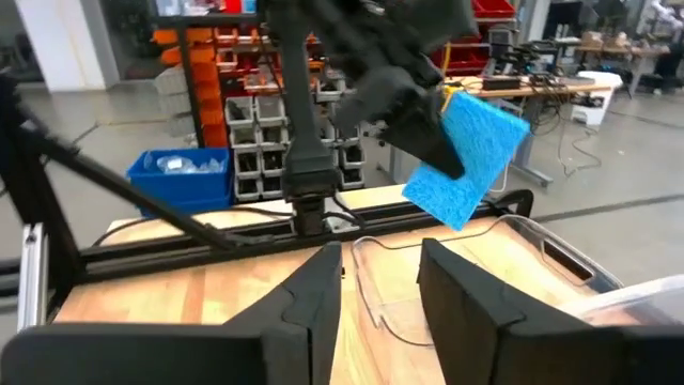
Find the held sponge. Give the pixel, then the depth in millimeters. It may not be in the frame, in which case answer 'null'. Answer: (468, 155), 286 mm
